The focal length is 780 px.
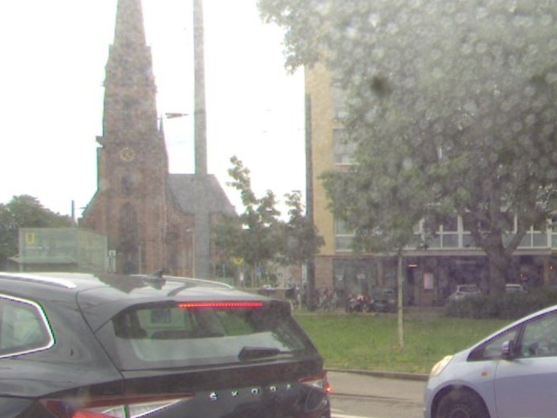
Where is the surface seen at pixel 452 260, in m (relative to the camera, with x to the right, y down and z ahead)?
(11.13, 3.13, 49.80)

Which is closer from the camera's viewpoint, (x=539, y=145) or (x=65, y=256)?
(x=539, y=145)

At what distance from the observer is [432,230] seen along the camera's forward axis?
139 ft

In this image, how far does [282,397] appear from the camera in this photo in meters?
4.08

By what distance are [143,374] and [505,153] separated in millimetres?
23686

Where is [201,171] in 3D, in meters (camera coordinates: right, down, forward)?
(-2.10, -1.02, 24.31)

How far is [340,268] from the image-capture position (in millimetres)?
51531

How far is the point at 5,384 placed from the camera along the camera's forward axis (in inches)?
151

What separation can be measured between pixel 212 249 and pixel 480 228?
20.7 meters

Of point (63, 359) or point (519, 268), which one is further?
point (519, 268)

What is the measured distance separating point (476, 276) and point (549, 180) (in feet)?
83.9

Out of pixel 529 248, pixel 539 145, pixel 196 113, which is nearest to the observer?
pixel 196 113

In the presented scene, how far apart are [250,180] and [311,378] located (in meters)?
25.6

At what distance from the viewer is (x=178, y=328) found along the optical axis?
13.3 feet

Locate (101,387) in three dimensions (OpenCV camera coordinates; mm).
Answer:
(-723, 730, 3546)

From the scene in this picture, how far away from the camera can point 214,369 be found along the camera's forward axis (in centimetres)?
378

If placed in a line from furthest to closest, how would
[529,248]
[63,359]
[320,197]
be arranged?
[320,197] → [529,248] → [63,359]

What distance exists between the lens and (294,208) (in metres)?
38.4

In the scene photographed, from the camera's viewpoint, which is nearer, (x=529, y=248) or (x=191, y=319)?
(x=191, y=319)

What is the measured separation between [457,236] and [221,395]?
1820 inches

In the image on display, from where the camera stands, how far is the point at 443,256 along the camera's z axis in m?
50.0

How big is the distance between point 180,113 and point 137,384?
21.2 m

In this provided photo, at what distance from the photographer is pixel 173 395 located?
3.74 m
